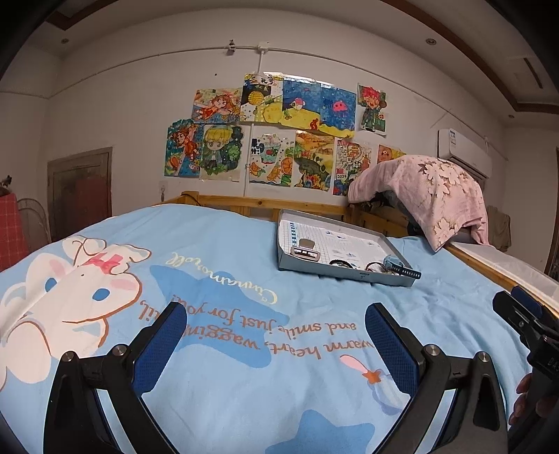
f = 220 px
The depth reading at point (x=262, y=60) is 1.030 m.
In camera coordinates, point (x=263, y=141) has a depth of 1.218 m.
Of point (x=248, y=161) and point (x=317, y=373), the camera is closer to point (x=317, y=373).
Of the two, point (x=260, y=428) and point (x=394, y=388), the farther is point (x=394, y=388).
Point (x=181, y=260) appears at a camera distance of 0.327 m.
